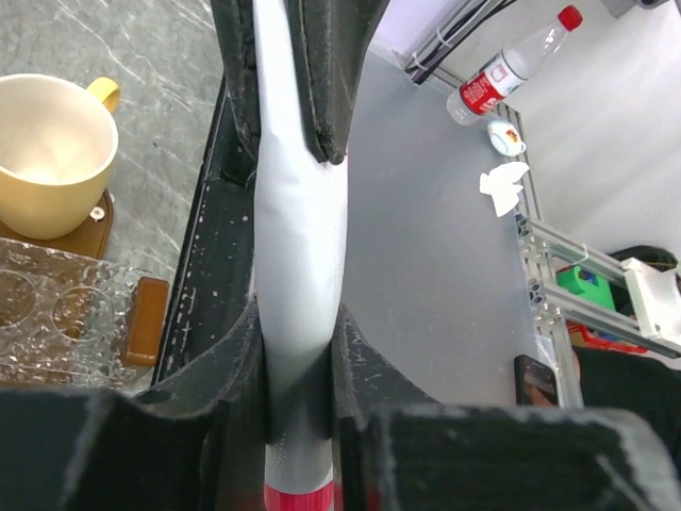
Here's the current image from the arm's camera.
1. Which side of the fingers is the mug located at (42, 135) on, and how far over? (in cm) Answer in JSON. Use signs: + is left.
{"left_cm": 20.1}
2. What's the camera depth reading for the mug located at (42, 135)? (in cm) Answer in JSON.
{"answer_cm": 33.1}
